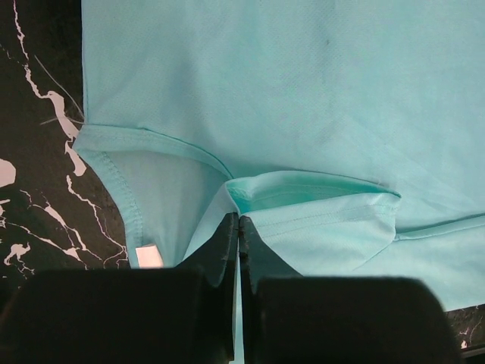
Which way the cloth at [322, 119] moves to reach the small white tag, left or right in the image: left.
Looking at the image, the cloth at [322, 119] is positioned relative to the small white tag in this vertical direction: up.
